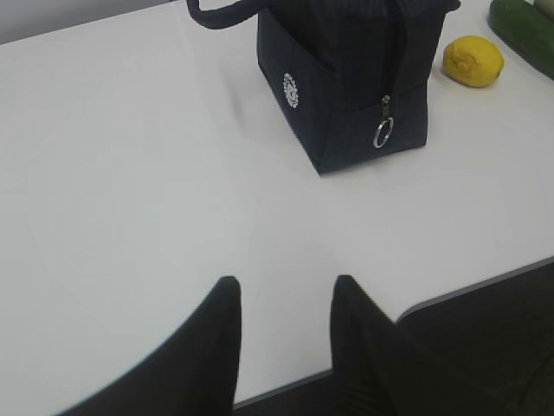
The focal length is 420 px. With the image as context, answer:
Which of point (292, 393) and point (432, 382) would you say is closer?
point (432, 382)

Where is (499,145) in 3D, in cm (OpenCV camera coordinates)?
(23.5, -5.1, 45.4)

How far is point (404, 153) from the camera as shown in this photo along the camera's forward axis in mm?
458

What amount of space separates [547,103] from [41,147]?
1.917 feet

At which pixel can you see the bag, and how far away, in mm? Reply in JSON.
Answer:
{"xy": [345, 78], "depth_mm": 360}

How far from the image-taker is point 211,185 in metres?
0.453

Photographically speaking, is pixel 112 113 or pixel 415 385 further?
pixel 112 113

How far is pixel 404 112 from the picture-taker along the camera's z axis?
408 mm

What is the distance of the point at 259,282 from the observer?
0.381m

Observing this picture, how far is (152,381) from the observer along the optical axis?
0.231 feet

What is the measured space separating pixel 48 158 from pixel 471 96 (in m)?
0.497

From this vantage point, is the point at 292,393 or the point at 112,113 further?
the point at 112,113

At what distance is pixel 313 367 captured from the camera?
1.095 feet

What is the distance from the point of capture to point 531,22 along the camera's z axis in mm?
503

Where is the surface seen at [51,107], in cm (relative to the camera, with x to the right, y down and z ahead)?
(-28.7, -10.9, 54.7)

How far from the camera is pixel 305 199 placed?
43.2 cm

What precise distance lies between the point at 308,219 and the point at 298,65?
5.79 inches

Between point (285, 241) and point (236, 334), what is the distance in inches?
11.68
